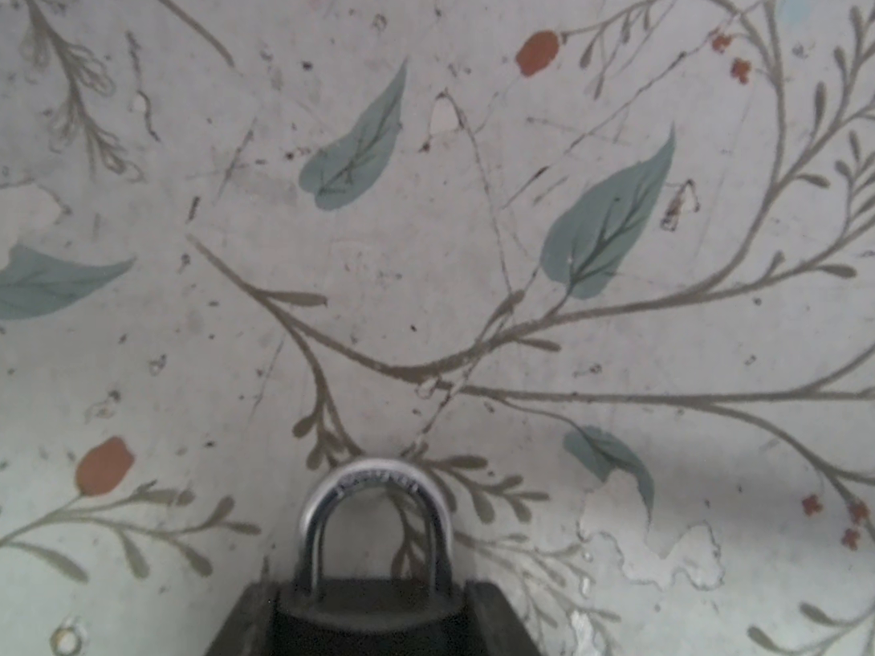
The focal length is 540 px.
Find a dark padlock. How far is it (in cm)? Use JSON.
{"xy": [365, 638], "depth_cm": 8.0}
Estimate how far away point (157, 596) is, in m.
0.096
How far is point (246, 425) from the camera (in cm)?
9.5
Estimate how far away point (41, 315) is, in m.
0.091
